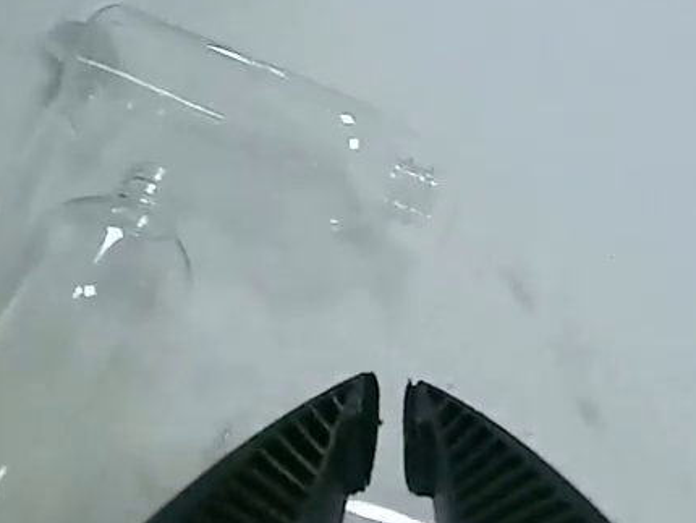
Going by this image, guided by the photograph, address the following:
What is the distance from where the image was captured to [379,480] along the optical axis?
0.609 ft

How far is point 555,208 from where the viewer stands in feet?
0.79

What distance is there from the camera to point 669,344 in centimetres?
21.6

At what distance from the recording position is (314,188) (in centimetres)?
23.3

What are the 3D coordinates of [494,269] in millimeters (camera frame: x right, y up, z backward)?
(46, -2, -224)

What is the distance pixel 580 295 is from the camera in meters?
0.22

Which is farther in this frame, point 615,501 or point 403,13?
point 403,13

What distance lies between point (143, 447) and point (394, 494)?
64mm

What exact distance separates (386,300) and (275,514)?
0.12 metres

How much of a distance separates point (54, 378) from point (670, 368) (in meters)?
0.17

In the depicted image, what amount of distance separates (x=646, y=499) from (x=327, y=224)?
12.1 cm

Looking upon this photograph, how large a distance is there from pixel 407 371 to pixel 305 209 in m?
0.06

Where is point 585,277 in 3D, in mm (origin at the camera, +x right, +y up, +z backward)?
(75, -5, -226)

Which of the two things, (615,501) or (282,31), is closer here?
(615,501)

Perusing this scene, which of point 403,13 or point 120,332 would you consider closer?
point 120,332

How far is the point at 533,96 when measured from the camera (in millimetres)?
269

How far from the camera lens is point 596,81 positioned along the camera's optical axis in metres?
0.28

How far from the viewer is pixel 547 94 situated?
10.66 inches

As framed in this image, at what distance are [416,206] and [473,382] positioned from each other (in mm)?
62

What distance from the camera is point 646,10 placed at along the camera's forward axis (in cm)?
31.0

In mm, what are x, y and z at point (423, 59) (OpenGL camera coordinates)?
(28, 75, -273)
